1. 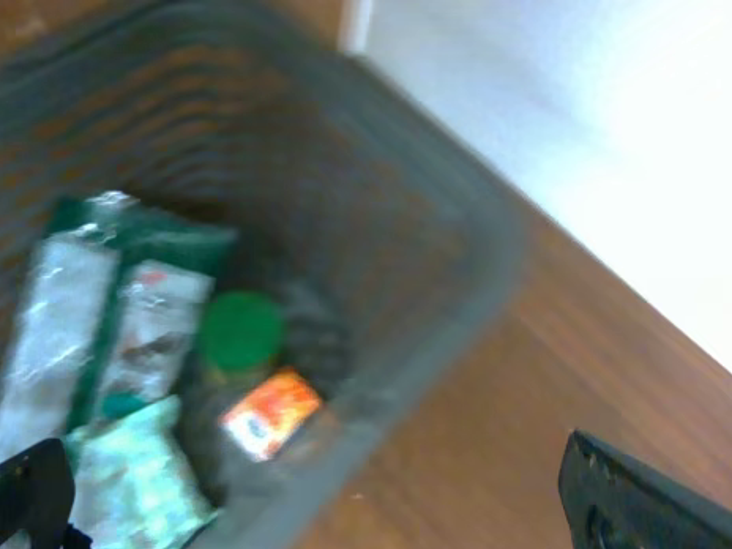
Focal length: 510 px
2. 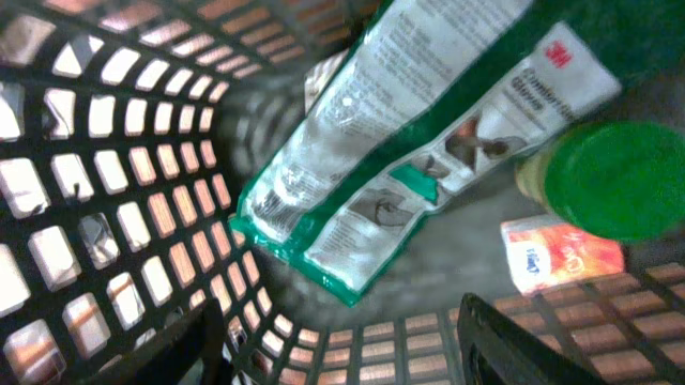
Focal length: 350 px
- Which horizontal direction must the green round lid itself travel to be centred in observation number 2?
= left
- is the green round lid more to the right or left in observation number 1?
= left
